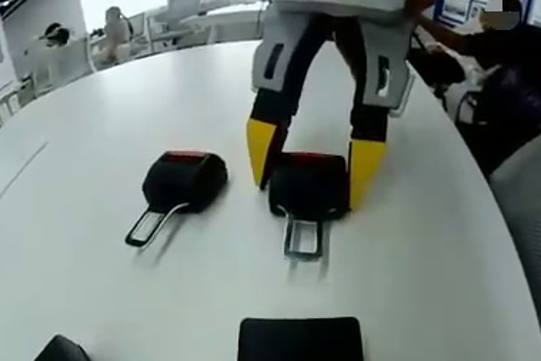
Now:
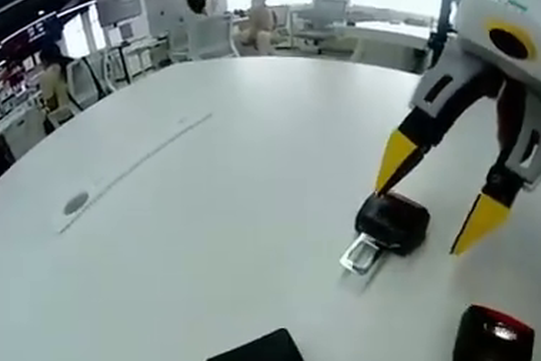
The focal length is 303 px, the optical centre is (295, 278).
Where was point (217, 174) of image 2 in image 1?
[45, 195]
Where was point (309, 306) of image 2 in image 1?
[117, 292]
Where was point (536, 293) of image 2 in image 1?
[395, 199]
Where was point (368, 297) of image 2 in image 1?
[176, 263]
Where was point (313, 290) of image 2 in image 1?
[121, 275]
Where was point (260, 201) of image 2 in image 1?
[77, 206]
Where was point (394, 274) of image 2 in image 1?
[205, 230]
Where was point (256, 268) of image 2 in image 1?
[71, 272]
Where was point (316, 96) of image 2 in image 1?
[144, 87]
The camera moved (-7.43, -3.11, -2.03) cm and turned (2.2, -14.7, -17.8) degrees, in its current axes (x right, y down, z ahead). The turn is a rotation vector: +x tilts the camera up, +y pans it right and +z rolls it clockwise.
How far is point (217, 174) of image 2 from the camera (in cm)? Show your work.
Same point in image 1: (45, 195)
Lens distortion: too large to triangulate
Estimated depth ≈ 30.6 cm
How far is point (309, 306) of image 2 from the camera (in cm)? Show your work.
Same point in image 1: (117, 292)
Lens distortion: too large to triangulate
Estimated depth ≈ 21.1 cm
